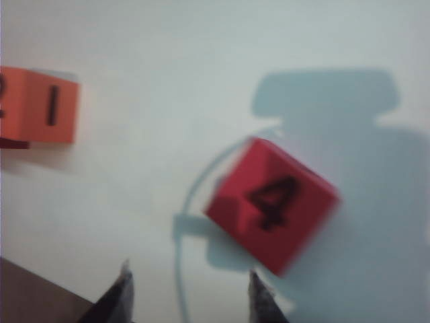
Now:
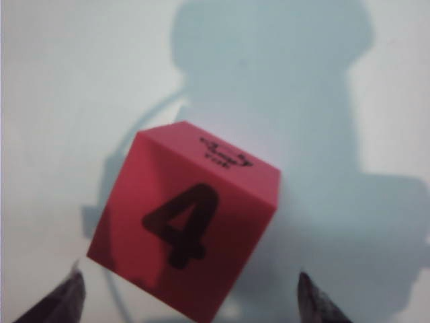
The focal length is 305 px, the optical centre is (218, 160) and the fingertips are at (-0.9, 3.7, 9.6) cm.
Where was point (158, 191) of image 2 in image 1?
[262, 177]
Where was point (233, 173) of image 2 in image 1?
[310, 174]
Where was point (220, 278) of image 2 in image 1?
[290, 240]
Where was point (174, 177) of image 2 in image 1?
[274, 171]
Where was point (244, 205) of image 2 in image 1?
[316, 194]
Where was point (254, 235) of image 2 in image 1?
[319, 214]
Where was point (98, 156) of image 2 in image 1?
[202, 158]
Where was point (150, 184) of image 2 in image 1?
[258, 172]
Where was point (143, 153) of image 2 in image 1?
[258, 152]
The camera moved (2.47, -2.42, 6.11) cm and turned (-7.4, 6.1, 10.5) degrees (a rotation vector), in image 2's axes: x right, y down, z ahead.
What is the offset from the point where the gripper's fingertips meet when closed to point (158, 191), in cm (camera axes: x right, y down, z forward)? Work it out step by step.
Match in image 1: (262, 177)
Lens distortion: small
Without the rotation = (262, 177) rotated by (7.4, -6.1, -10.5) degrees = (228, 132)
Disparity in x = 228 - 158 = 70 px
Pixels from centre = 228 - 218 = 10 px
Depth = (focal length × move right - pixels from centre × move ahead) / disparity = (305 × 2.47 - 10 × 6.11) / 70 = (753.35 - 61.1) / 70 = 692.25 / 70 = 9.9 cm
Right of the camera = (x - centre x) × depth / focal length = (158 - 218) × 9.9 / 305 = -1.9 cm
Down from the camera = (y - centre y) × depth / focal length = (191 - 160) × 9.9 / 305 = 1.0 cm
Offset = (right, down, depth) - fingertips = (-1.9, 1.0, 9.9) - (-0.9, 3.7, 9.6) = (-1.0, -2.7, 0.3) cm
Is that point where the fingertips would close? no
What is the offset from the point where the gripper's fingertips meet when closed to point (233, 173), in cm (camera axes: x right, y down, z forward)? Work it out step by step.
Match in image 1: (310, 174)
Lens distortion: small
Without the rotation = (310, 174) rotated by (7.4, -6.1, -10.5) degrees = (274, 121)
Disparity in y = 121 - 173 = -52 px
Pixels from centre = 121 - 160 = -39 px
Depth = (focal length × move down - pixels from centre × move ahead) / disparity = (305 × (-2.42) - (-39) × 6.11) / (-52) = (-738.1 - (-238.29)) / (-52) = -499.81 / (-52) = 9.6 cm
Right of the camera = (x - centre x) × depth / focal length = (233 - 218) × 9.6 / 305 = 0.5 cm
Down from the camera = (y - centre y) × depth / focal length = (173 - 160) × 9.6 / 305 = 0.4 cm
Offset = (right, down, depth) - fingertips = (0.5, 0.4, 9.6) - (-0.9, 3.7, 9.6) = (1.4, -3.3, 0.0) cm
Is that point where the fingertips would close? no
